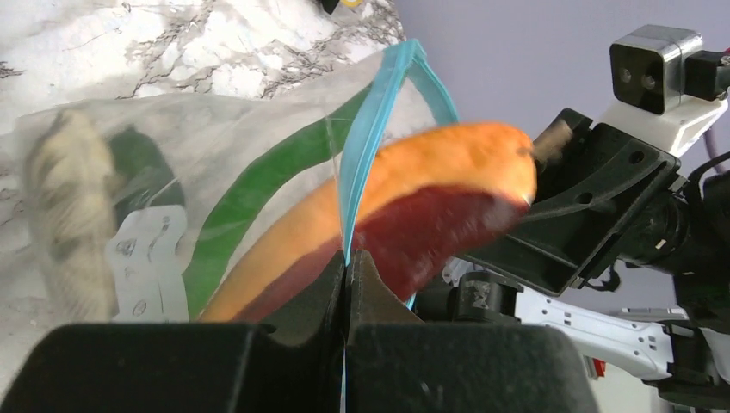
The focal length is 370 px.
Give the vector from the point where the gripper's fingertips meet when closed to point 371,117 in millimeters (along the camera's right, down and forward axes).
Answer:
(9, -59, 11)

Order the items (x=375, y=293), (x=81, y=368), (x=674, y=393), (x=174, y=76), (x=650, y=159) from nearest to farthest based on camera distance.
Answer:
1. (x=81, y=368)
2. (x=375, y=293)
3. (x=650, y=159)
4. (x=174, y=76)
5. (x=674, y=393)

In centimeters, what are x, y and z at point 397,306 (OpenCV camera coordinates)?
(0.7, 2.2, 8.8)

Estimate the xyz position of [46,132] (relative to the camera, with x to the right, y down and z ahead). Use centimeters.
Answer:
(-21.8, -5.3, 25.0)

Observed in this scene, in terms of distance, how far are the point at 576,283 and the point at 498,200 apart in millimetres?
93

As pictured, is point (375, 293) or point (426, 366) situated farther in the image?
point (375, 293)

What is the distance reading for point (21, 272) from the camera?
243 millimetres

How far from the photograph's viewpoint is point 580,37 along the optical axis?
0.569 metres

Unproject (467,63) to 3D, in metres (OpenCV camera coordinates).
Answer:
(0.179, -0.270, 0.676)

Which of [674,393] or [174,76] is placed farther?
[674,393]

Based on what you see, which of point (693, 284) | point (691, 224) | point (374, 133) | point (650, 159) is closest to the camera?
point (374, 133)

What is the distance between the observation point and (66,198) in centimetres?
24.9

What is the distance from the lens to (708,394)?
426 mm

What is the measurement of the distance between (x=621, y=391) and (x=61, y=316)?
1.581 metres

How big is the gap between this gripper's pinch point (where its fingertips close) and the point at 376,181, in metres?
0.055

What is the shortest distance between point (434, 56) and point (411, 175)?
585mm

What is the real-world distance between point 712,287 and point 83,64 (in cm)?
49.4

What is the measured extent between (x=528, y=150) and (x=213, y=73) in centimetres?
31.0

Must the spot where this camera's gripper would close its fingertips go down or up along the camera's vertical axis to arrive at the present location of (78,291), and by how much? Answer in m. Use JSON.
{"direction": "down", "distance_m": 0.035}

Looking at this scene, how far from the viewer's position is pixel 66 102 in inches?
10.76

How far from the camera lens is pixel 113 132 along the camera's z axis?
0.286 meters

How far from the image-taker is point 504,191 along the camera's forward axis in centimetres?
19.1

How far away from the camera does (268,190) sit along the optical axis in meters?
0.185

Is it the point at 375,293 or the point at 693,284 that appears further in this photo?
the point at 693,284

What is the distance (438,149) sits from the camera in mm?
195

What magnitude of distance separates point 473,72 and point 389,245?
587 millimetres

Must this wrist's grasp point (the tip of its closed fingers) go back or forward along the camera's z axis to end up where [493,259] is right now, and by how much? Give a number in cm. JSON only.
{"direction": "forward", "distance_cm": 7.5}
